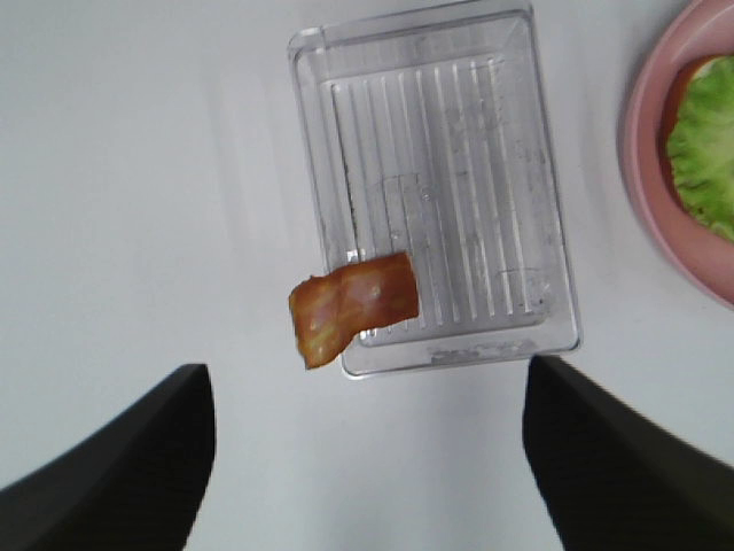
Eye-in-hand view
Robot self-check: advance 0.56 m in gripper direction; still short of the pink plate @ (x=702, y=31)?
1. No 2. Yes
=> 1
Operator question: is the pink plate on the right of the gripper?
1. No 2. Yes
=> 2
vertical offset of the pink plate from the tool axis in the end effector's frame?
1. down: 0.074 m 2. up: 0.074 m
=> 2
